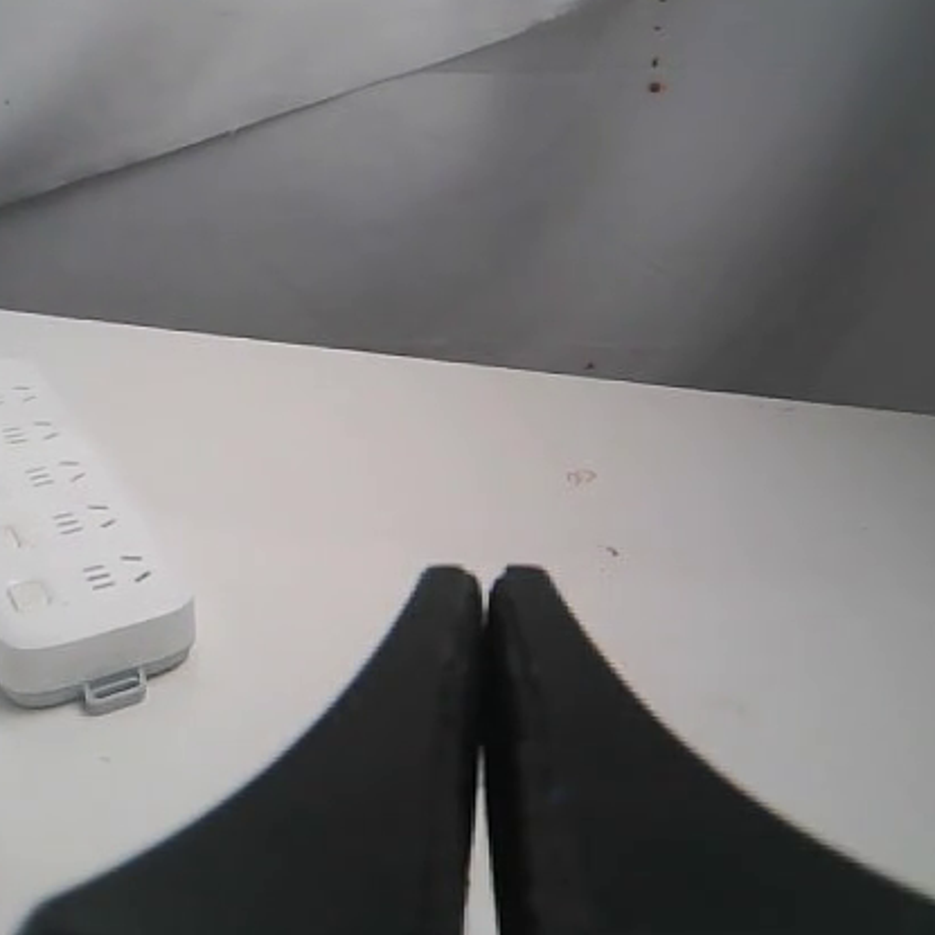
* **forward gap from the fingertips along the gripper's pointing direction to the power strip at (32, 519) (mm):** 310
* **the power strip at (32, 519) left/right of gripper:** left
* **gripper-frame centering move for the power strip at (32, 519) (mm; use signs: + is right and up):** [-176, -133]
